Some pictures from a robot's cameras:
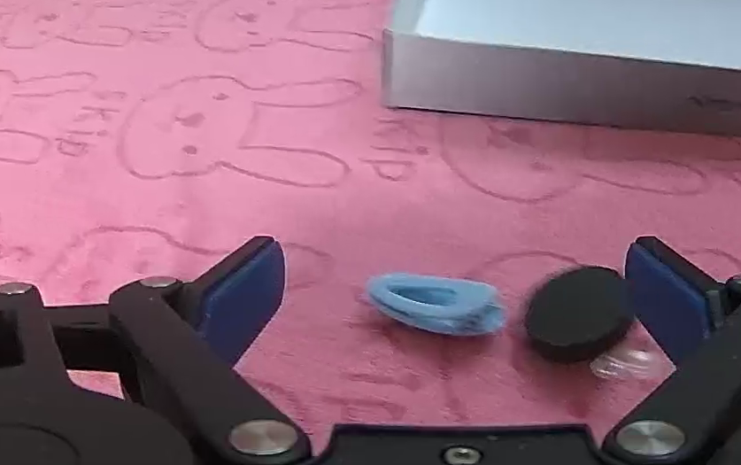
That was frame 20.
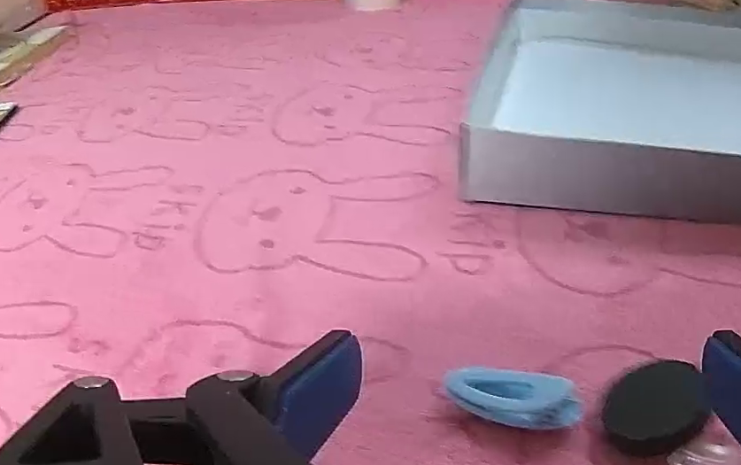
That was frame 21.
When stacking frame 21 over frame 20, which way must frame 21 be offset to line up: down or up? up
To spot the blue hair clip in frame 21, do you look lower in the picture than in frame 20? yes
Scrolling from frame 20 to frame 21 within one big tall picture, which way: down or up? up
